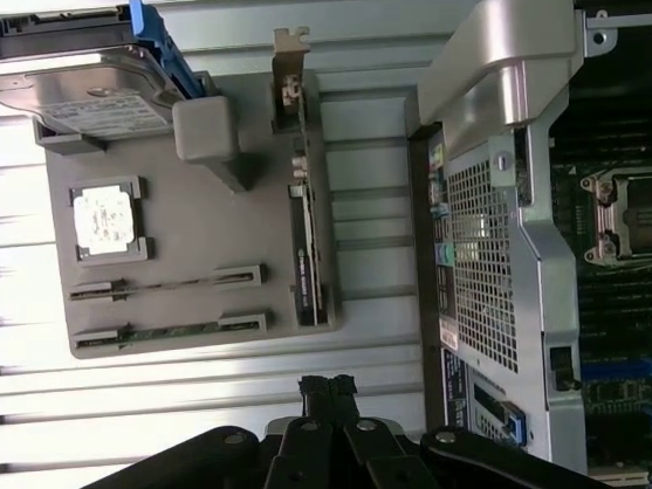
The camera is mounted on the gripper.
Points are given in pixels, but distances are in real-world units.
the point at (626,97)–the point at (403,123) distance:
6.7 inches
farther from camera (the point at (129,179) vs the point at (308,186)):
The point at (129,179)
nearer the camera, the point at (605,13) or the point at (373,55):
The point at (605,13)
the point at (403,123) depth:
14.6 inches
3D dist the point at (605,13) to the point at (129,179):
12.1 inches
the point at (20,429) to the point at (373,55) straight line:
16.3 inches
